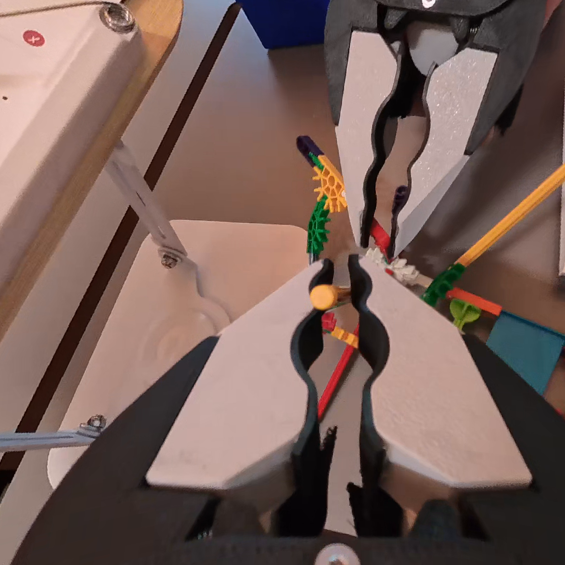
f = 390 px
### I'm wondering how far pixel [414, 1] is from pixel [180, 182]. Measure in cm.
Close to 28 centimetres.

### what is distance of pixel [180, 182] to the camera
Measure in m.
Somewhere near 0.39 metres.

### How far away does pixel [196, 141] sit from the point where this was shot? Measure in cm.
41 centimetres.

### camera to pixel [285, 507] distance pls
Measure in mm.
Looks like 222 millimetres.

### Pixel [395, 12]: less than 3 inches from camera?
no

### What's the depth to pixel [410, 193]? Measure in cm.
Close to 19 centimetres.

